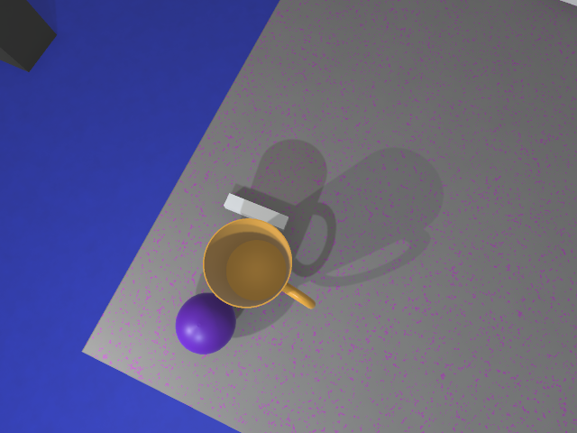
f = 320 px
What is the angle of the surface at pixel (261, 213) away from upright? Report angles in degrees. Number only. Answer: 90
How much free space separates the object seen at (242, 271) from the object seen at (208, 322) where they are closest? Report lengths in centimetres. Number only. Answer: 0.6
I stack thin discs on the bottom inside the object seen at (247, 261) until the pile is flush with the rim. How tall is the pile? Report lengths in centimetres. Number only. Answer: 9.8
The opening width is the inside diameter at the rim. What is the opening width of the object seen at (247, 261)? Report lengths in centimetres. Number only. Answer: 8.4
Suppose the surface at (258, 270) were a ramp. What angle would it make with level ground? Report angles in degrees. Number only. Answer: 0
